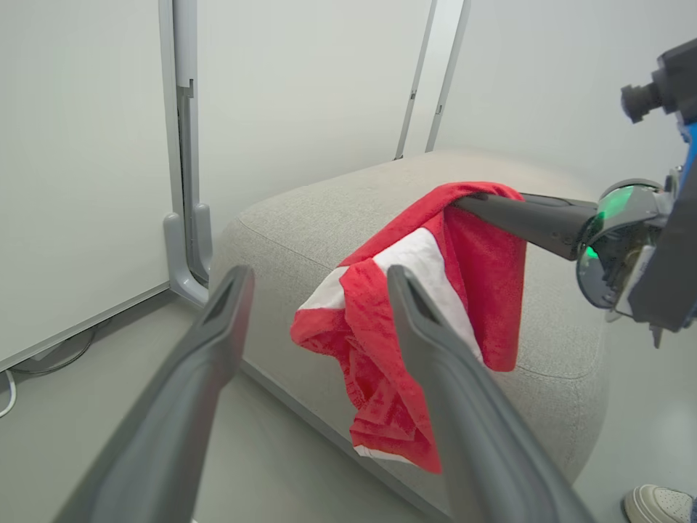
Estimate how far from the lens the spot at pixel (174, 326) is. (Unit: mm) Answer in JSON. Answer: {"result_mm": 778}
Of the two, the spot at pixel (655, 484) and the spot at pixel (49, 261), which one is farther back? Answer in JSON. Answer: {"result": "spot at pixel (655, 484)"}
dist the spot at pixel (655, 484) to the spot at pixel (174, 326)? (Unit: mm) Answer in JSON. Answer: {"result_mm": 986}
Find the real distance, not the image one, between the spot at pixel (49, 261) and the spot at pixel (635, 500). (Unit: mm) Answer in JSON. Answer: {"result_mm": 1017}
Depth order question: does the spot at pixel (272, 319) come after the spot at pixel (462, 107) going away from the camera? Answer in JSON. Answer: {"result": false}
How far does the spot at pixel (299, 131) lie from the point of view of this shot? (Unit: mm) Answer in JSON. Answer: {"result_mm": 969}
